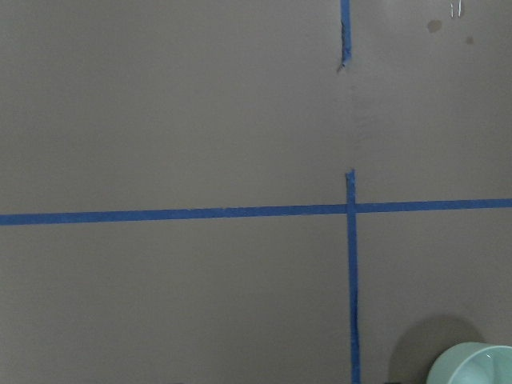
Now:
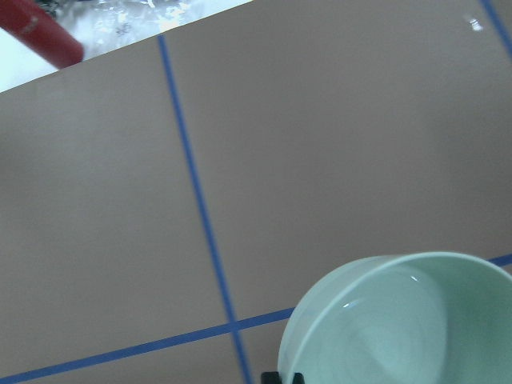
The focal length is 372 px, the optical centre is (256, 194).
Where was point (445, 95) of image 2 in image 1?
[256, 28]
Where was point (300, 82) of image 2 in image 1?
out of view
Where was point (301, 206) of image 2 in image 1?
[60, 100]
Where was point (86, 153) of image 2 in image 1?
out of view
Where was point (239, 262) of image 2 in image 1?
out of view
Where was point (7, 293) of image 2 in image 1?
out of view
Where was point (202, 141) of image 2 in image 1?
out of view
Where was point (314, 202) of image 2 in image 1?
[77, 100]
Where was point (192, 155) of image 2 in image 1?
out of view
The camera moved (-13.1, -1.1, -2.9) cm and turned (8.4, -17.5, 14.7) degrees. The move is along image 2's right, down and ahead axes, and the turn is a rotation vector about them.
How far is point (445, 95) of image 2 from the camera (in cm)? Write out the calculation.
In image 1: (256, 28)
Lens distortion: small
With the camera's turn undone = (256, 28) rotated by (-8.4, 17.5, -14.7) degrees = (334, 77)
Disparity in x = 334 - 445 = -111 px
Pixels from centre = 334 - 256 = 78 px
Depth = (focal length · move right - pixels from centre · move ahead) / disparity = (372 · (-13.1) - 78 · (-2.9)) / (-111) = (-4873.2 - (-226.2)) / (-111) = -4647 / (-111) = 41.9 cm
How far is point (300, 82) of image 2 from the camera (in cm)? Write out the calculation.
In image 1: out of view, so can't triangulate
Depth by eye ≈ 45.8 cm
